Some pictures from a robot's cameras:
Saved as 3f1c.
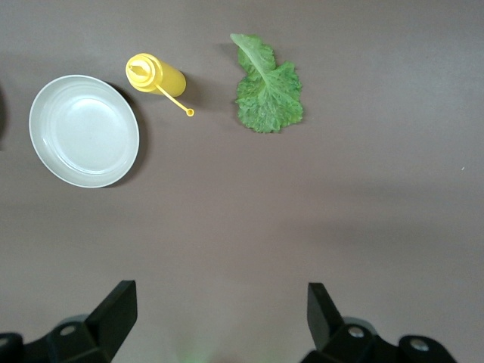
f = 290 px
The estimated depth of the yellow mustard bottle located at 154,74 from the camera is 36.8cm.
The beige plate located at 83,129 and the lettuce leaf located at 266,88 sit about 34.0cm from each other.
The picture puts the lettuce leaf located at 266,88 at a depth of 48.3cm.
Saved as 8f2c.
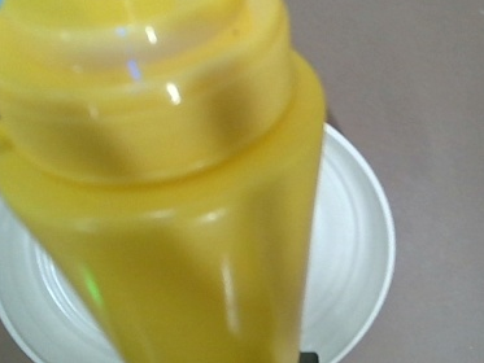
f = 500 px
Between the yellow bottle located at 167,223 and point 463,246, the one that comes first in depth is the yellow bottle located at 167,223.
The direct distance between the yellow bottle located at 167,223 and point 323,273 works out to 18.6cm.
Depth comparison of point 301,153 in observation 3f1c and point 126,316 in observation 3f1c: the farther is point 301,153 in observation 3f1c.
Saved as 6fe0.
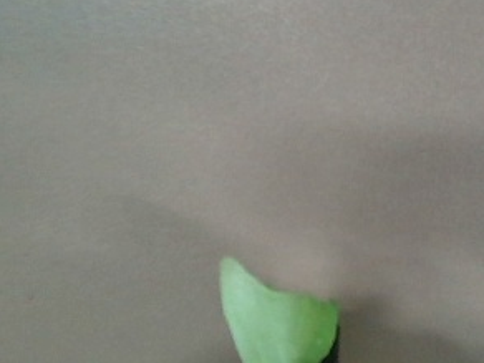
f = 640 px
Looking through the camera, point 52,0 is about 17.0cm away.
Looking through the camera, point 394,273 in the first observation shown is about 57.3cm away.
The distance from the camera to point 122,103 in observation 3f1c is 50.4cm.
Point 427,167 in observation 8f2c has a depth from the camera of 26.7cm.
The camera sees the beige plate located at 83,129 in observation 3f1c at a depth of 53.2cm.
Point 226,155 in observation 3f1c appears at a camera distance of 53.5cm.
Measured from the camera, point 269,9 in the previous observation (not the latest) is 22.3cm away.
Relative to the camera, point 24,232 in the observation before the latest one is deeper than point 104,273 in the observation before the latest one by 15.3cm.
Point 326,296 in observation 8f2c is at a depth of 28.3cm.
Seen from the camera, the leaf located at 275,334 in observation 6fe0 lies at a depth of 13.2cm.
